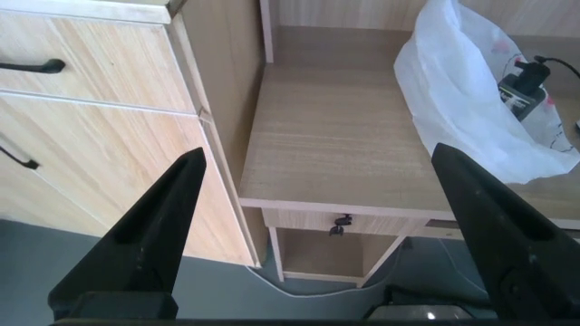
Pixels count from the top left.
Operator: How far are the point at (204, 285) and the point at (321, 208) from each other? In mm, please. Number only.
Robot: 788
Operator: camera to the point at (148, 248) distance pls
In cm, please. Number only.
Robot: 8
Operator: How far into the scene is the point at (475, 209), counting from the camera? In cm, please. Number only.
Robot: 10
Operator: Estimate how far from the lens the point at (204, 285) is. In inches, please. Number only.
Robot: 42
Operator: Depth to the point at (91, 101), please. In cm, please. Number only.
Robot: 42
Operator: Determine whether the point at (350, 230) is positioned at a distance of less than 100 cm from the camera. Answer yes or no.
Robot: Yes
